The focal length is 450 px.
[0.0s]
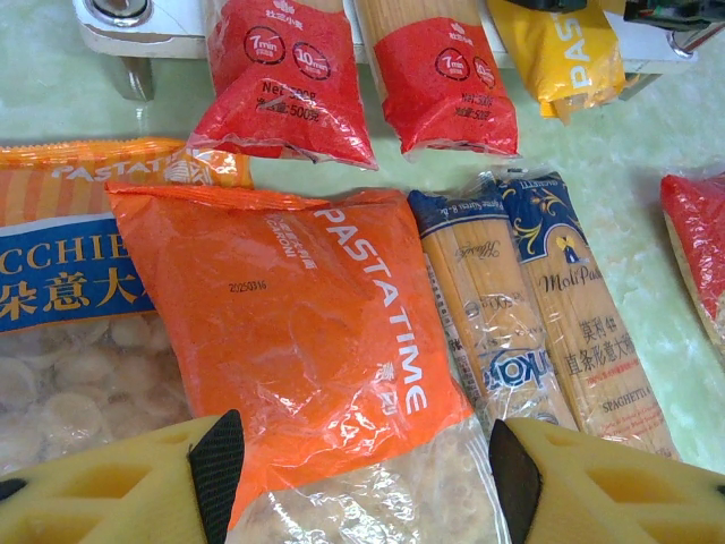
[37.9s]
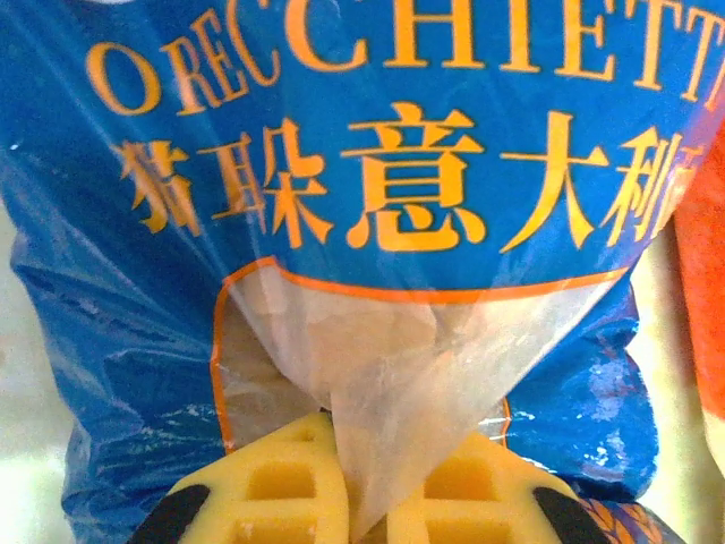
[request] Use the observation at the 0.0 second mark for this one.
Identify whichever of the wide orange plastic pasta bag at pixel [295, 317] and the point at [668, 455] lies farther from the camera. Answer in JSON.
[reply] {"value": "point at [668, 455]"}
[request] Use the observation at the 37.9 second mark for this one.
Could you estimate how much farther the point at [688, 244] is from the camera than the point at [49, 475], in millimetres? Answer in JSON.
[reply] {"value_mm": 26}
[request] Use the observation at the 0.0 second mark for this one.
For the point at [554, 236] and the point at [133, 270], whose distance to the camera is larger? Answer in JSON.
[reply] {"value": "point at [554, 236]"}
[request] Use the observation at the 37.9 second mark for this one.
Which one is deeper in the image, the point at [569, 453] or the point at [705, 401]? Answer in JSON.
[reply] {"value": "point at [705, 401]"}
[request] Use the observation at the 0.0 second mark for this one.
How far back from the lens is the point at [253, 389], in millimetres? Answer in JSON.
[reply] {"value_mm": 170}
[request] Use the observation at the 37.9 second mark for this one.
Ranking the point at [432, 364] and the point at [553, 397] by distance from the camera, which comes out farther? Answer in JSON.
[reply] {"value": "point at [553, 397]"}
